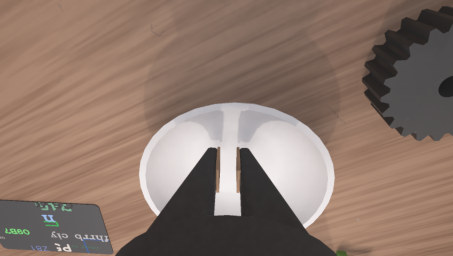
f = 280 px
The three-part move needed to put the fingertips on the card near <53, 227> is 124 millimetres to the left, 77 millimetres down and 18 millimetres forward.
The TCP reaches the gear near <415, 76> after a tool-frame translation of 72 millimetres to the right, 48 millimetres up and 11 millimetres back.
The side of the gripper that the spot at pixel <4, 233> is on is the left.
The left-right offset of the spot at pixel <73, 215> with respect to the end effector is 106 millimetres to the left.
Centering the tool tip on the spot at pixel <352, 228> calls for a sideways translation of 83 millimetres to the right.
